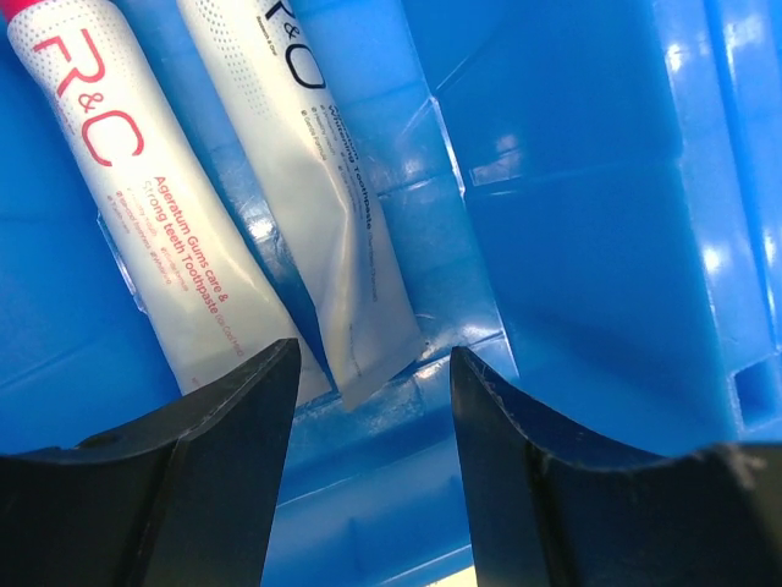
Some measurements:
Determine if the blue bin at [587, 184] is positioned left of the end effector. Return a boolean. False
What's the z-distance of the blue bin at [587, 184] from the camera? Give it in centimeters. 10.9
